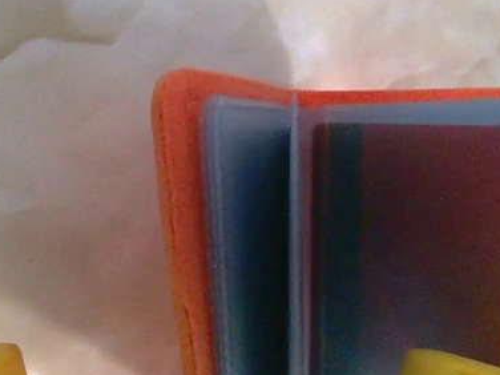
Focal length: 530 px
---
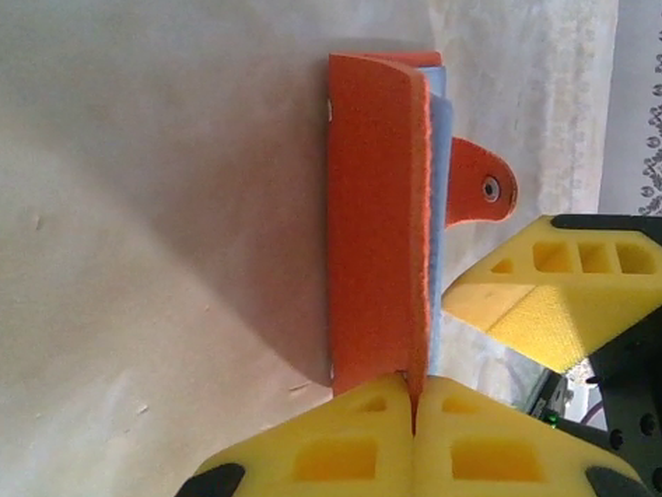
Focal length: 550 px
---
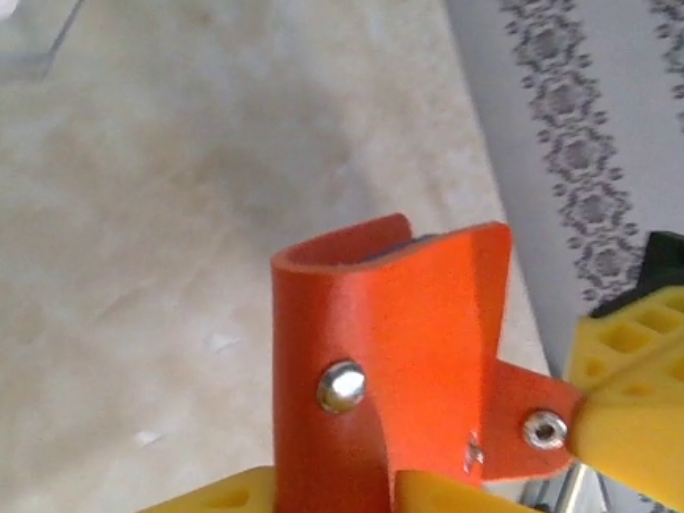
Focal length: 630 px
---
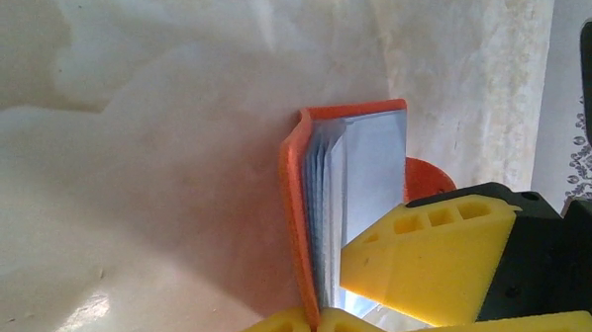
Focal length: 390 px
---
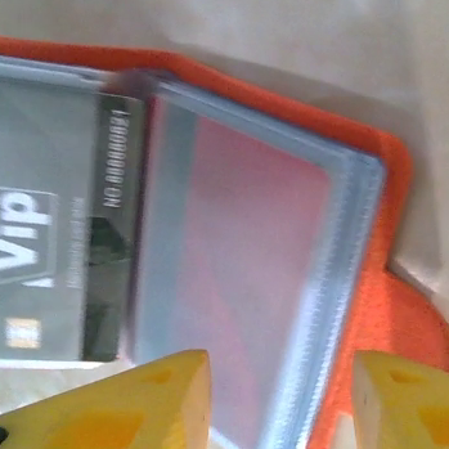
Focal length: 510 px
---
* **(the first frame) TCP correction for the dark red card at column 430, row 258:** right 38 millimetres, then up 20 millimetres
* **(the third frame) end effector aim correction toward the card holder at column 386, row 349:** right 6 millimetres, then up 24 millimetres
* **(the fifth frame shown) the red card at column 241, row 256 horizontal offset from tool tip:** left 9 millimetres
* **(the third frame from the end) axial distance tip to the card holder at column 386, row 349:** 5 millimetres
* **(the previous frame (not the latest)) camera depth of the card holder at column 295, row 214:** 78 millimetres
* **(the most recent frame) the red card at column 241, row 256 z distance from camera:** 118 millimetres
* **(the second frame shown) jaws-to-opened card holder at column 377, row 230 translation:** left 8 millimetres, then up 16 millimetres, then forward 34 millimetres
